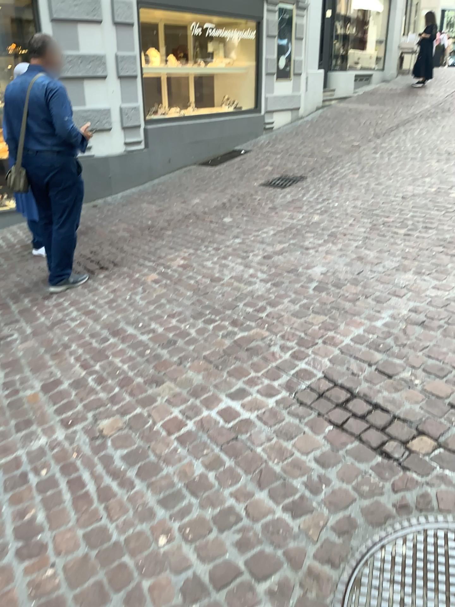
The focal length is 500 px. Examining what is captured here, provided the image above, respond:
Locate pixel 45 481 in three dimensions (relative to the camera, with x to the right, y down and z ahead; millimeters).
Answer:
(-710, 721, 1973)

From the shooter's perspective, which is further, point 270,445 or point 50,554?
point 270,445

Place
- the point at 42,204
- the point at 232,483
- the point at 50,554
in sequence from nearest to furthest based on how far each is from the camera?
the point at 50,554, the point at 232,483, the point at 42,204

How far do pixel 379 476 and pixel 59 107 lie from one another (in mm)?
2911

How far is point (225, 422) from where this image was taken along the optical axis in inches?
85.3

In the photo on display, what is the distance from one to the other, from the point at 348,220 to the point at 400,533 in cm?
328

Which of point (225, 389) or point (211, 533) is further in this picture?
point (225, 389)

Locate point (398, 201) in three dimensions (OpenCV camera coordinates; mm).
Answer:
(1652, -917, 4859)

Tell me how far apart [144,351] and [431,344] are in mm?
1505

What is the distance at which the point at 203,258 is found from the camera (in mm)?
4047

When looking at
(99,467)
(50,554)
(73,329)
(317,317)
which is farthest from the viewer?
(73,329)

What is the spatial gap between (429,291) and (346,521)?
1.78 metres

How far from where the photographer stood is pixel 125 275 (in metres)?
3.96

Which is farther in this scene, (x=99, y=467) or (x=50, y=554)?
(x=99, y=467)

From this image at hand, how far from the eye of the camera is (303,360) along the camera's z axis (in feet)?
8.32

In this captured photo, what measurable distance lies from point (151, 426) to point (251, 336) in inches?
33.2

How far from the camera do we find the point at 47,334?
10.5 feet

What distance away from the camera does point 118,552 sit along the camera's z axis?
1630 millimetres

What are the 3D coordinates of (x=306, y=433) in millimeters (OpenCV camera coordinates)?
(321, 556, 2049)

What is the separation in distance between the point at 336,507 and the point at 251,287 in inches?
74.4

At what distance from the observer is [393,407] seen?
2.12 metres

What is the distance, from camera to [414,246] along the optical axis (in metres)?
3.74

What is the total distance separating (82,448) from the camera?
212 centimetres
